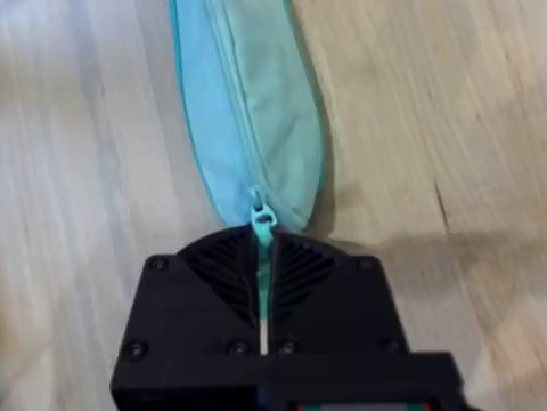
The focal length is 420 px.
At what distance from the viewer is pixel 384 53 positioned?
0.905 feet

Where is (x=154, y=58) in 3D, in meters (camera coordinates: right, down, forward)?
(-0.096, -0.118, 0.332)

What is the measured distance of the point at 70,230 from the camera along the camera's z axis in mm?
358

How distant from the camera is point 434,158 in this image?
0.266 meters

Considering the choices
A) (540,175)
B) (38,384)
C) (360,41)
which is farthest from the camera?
(38,384)

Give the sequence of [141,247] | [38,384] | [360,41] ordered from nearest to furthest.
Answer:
1. [360,41]
2. [141,247]
3. [38,384]

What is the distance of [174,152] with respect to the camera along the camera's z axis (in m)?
0.325

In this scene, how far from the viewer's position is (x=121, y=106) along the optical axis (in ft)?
1.120

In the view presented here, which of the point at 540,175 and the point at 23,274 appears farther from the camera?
the point at 23,274

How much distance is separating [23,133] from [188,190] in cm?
18.1

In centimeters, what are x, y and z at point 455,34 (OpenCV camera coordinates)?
(11.4, -10.7, 26.3)

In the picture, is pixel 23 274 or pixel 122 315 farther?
pixel 23 274

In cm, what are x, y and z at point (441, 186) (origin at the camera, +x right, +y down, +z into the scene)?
(10.5, -1.2, 26.5)

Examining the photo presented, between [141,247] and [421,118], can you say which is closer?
[421,118]

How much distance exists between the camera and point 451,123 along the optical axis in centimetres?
26.3

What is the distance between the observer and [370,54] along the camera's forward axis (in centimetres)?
27.9

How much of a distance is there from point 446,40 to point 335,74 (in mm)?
71

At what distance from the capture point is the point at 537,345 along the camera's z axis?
24.8 cm

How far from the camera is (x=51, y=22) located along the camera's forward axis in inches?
14.40

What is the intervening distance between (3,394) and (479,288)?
0.416 metres

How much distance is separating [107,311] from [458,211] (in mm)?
279

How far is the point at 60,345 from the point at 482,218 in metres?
0.350

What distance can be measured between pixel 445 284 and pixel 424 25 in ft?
0.541
